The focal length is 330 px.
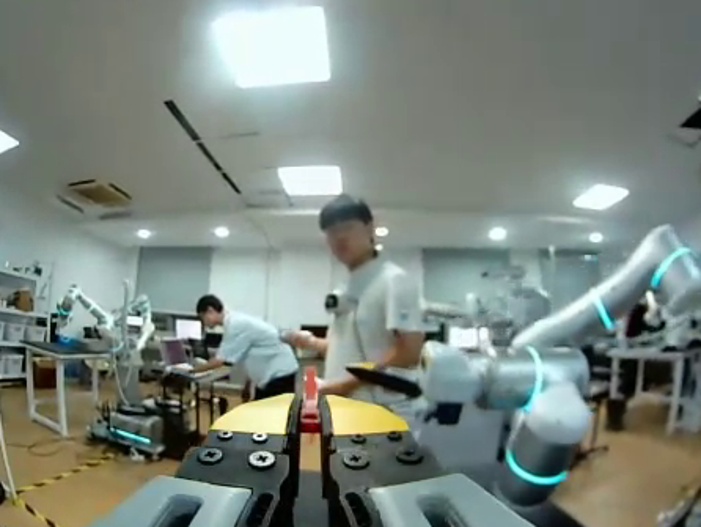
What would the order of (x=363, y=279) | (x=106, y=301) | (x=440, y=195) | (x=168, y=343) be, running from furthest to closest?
(x=106, y=301) > (x=440, y=195) > (x=168, y=343) > (x=363, y=279)

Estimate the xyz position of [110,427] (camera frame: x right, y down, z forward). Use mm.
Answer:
(-1866, 1347, 1915)

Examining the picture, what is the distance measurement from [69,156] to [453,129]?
3.566m

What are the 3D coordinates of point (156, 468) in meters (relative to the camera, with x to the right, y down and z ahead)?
(-1.366, 1.527, 1.794)

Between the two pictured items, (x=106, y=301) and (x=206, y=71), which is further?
(x=106, y=301)

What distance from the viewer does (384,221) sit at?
432.7cm

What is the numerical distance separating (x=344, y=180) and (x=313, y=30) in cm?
202.2

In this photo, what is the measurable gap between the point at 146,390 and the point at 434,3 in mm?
5414

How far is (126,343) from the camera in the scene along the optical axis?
238.2cm

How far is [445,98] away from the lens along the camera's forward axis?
2.094 meters

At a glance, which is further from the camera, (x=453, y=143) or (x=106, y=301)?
(x=106, y=301)

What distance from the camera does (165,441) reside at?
209.8 cm

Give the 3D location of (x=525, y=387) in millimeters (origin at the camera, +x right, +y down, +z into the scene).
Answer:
(259, 180, 415)

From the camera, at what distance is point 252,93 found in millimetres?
1965

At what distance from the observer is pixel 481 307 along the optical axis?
7.596 ft

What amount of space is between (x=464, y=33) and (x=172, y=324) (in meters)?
5.676

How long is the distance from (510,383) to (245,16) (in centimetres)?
179.0

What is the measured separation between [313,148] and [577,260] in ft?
17.383

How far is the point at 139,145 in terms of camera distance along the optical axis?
7.763 feet

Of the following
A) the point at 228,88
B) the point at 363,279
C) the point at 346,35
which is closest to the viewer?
the point at 363,279

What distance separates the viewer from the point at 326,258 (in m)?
5.295

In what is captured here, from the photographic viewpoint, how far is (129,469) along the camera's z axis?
1.639 m

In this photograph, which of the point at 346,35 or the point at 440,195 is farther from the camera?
the point at 440,195
